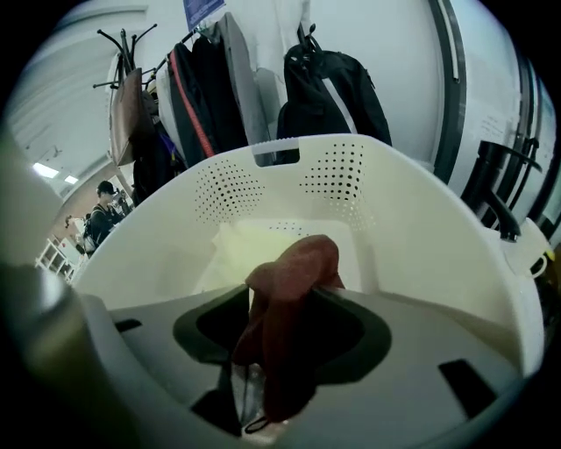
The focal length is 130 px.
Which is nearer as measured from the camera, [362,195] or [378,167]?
[378,167]

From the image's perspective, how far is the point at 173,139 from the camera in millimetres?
385

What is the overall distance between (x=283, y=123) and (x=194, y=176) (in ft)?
1.038

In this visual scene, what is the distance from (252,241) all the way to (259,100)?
1.315ft

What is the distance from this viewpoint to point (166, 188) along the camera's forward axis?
0.138 m

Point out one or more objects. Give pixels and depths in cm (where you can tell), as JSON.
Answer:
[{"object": "basket wall", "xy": [420, 237]}, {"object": "reddish-brown towel", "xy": [293, 280], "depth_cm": 8.6}, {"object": "cream towel", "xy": [263, 241], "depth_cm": 22.4}]

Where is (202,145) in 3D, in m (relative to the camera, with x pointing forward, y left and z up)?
(0.384, 0.270, 0.272)

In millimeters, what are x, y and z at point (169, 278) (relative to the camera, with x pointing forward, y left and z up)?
(138, 146, -73)

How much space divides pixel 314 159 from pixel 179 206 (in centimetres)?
19.7

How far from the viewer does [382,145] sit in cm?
9.8

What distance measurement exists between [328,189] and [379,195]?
3.29 inches

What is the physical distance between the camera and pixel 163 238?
0.440 feet

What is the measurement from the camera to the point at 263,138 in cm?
36.4

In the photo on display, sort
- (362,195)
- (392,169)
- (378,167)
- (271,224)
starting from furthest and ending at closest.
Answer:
(271,224) > (362,195) > (378,167) > (392,169)

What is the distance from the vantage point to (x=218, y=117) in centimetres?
33.7

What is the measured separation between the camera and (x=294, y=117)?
0.856 feet

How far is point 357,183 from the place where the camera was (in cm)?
16.1

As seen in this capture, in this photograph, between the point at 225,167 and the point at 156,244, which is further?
the point at 225,167
